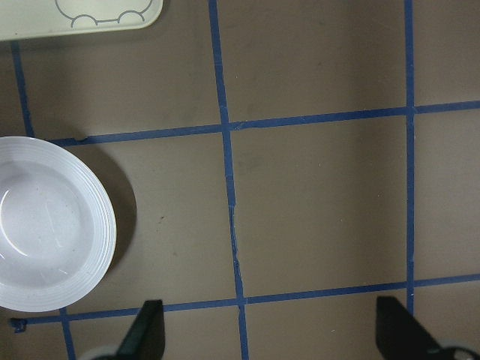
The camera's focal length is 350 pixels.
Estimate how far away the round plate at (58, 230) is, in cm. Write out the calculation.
Actual size ≈ 20.8 cm
Edge pixels: (58, 146), (58, 308)
Size in pixels = 308 - 146 = 162 px
Depth = focal length × actual size / size in pixels = 350 × 20.8 / 162 = 44.9 cm
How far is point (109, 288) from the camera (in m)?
0.48
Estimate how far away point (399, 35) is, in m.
0.43
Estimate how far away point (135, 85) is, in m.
0.43
